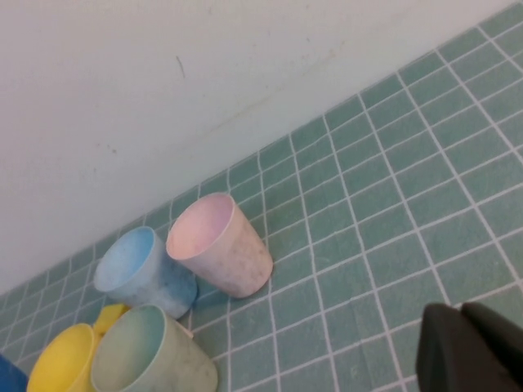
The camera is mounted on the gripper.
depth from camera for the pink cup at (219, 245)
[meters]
0.410 meters

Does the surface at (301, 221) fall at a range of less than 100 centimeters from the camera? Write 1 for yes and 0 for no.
1

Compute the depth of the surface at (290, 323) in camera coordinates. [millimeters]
409 millimeters

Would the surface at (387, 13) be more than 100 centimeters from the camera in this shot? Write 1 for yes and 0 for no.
0

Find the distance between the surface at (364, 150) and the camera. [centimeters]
49.7 centimeters

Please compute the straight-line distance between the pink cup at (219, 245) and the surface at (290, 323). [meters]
0.087 meters

